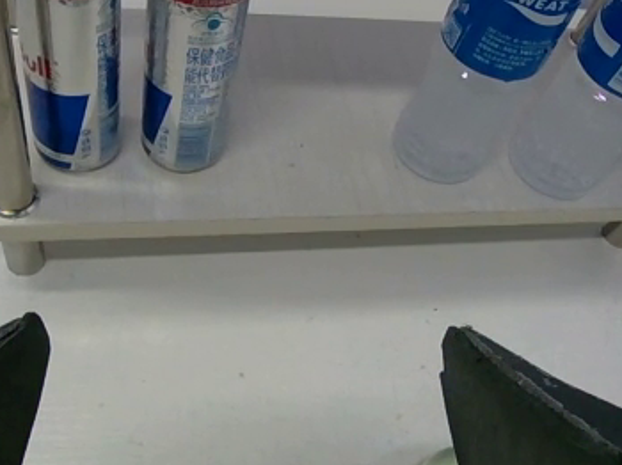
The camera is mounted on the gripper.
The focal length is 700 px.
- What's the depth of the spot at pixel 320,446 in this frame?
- about 42.0 cm
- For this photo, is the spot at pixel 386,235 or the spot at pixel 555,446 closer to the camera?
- the spot at pixel 555,446
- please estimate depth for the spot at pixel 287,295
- about 47.7 cm
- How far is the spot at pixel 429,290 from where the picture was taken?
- about 50.7 cm
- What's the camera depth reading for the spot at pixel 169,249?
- about 47.7 cm
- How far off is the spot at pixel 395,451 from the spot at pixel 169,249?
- about 20.0 cm
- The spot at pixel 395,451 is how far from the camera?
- about 43.0 cm
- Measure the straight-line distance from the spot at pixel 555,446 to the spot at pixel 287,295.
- about 38.9 cm
